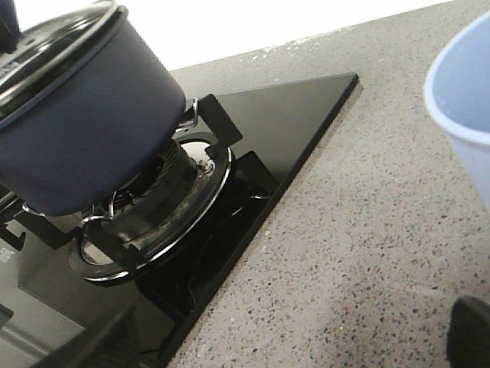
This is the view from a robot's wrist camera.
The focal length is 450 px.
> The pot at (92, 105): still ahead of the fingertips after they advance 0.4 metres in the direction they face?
nope
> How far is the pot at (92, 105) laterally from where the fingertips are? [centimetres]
left by 12.9 centimetres
